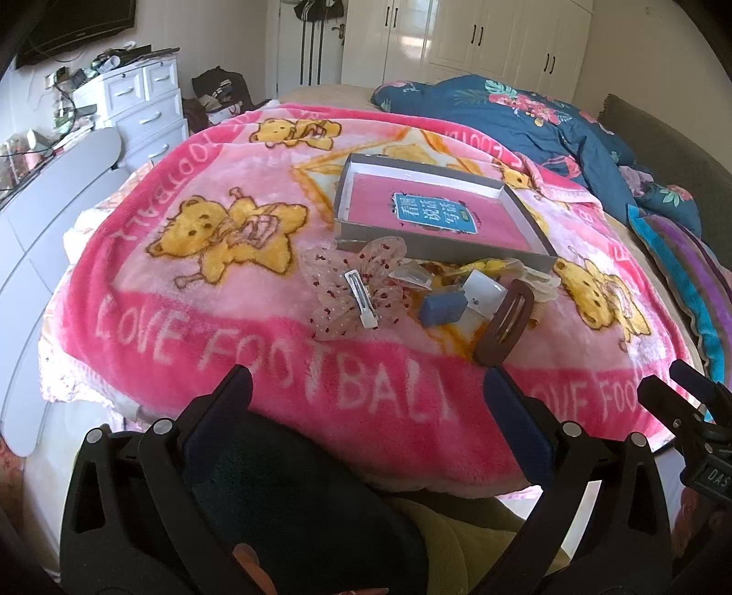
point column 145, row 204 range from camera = 33 cm
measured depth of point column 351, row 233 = 31 cm
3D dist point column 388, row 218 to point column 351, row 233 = 9 cm
